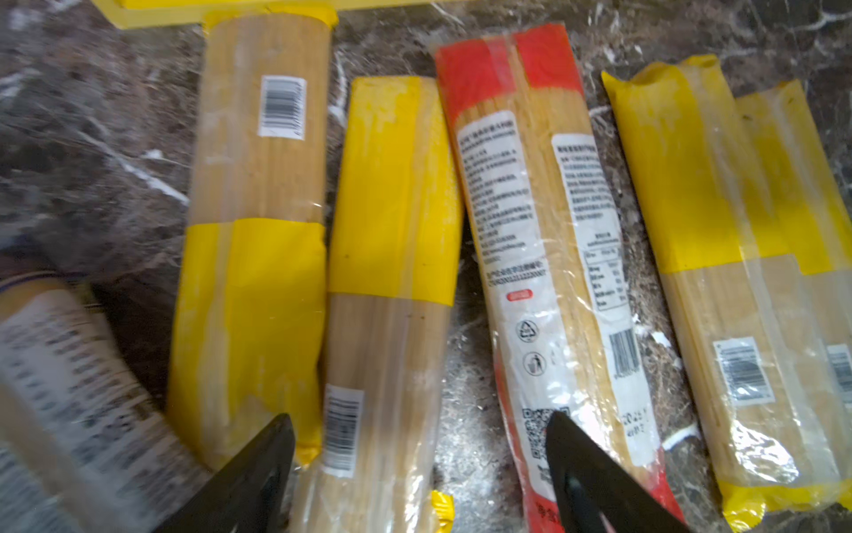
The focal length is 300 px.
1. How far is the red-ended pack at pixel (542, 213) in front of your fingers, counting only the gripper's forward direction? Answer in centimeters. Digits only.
8.9
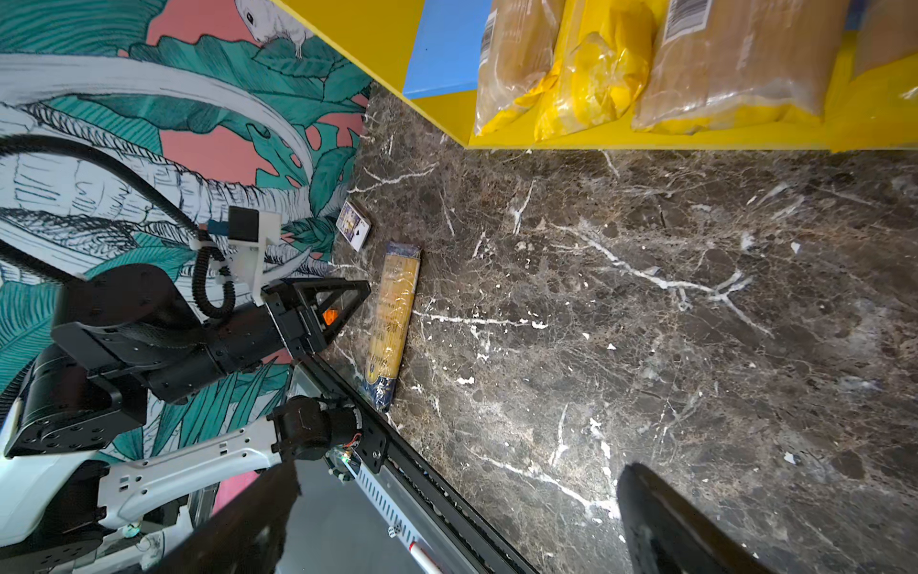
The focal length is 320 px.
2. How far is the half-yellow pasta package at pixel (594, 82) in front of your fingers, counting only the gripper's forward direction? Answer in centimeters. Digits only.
17.8
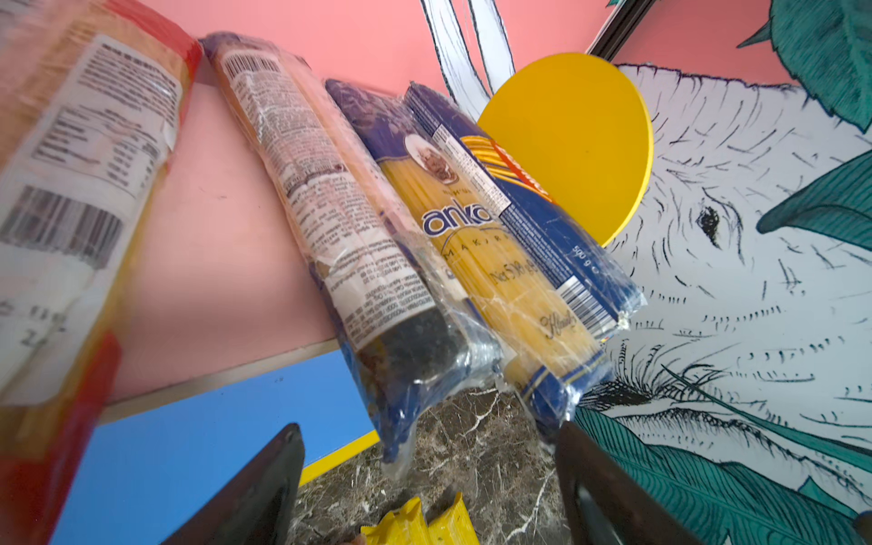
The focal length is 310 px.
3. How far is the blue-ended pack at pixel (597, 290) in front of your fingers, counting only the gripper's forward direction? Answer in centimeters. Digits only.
11.4
